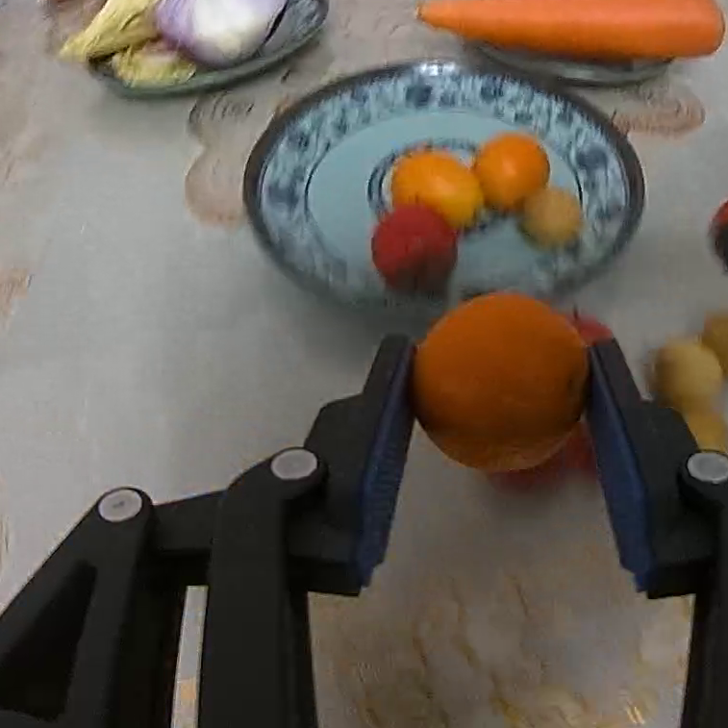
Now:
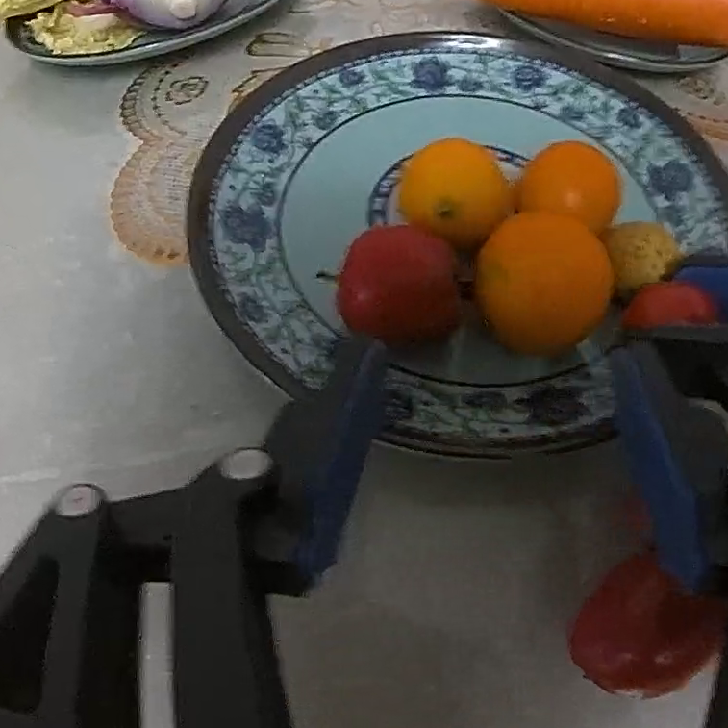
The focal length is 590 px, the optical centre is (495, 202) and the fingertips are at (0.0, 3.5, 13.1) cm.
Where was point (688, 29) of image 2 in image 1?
[624, 47]
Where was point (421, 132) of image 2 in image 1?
[410, 136]
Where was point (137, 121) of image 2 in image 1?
[200, 133]
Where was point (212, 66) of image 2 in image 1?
[256, 92]
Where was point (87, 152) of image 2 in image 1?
[163, 155]
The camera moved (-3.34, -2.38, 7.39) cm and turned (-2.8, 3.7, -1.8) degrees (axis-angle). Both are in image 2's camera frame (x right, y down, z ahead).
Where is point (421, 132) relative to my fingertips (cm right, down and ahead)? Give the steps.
In image 1: (410, 136)
Lens distortion: small
Without the rotation = (410, 136) rotated by (2.8, -3.7, 1.8) degrees = (373, 102)
Shift in x = 373 - 421 = -48 px
Pixels from centre = 373 - 495 = -122 px
Depth = (focal length · move right - pixels from centre · move ahead) / shift = (590 · (-3.34) - (-122) · 7.39) / (-48) = (-1970.6 - (-901.58)) / (-48) = -1069.02 / (-48) = 22.3 cm
Right of the camera = (x - centre x) · depth / focal length = (421 - 495) · 22.3 / 590 = -2.8 cm
Down from the camera = (y - centre y) · depth / focal length = (132 - 202) · 22.3 / 590 = -2.6 cm
Offset = (right, down, depth) - fingertips = (-2.8, -2.6, 22.3) - (0.0, 3.5, 13.1) = (-2.8, -6.1, 9.2) cm
Would the fingertips close on that exact spot? no
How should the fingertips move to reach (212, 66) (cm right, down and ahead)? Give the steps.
In image 1: (256, 92)
Lens distortion: too large to triangulate
Estimated depth ≈ 23.9 cm
Right of the camera ≈ -12.7 cm
Down from the camera ≈ -6.1 cm
Offset = (right, down, depth) - fingertips = (-12.7, -6.1, 23.9) - (0.0, 3.5, 13.1) = (-12.7, -9.6, 10.8) cm
Would the fingertips close on that exact spot? no
